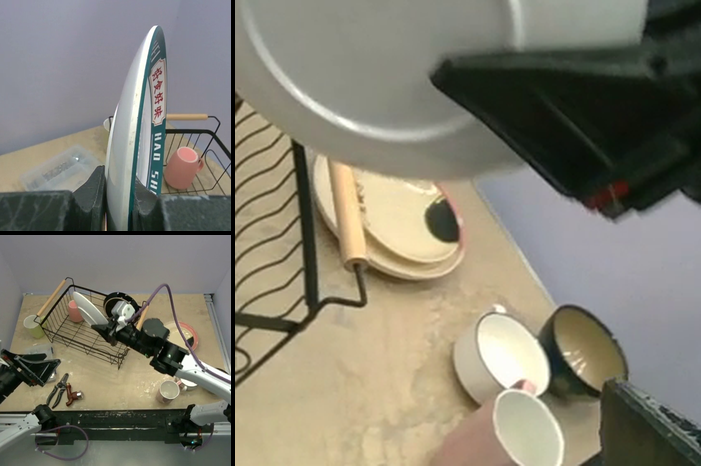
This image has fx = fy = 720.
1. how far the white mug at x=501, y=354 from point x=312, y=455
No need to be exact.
250 mm
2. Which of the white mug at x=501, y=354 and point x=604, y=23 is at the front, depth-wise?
point x=604, y=23
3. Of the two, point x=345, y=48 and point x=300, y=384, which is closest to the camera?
point x=345, y=48
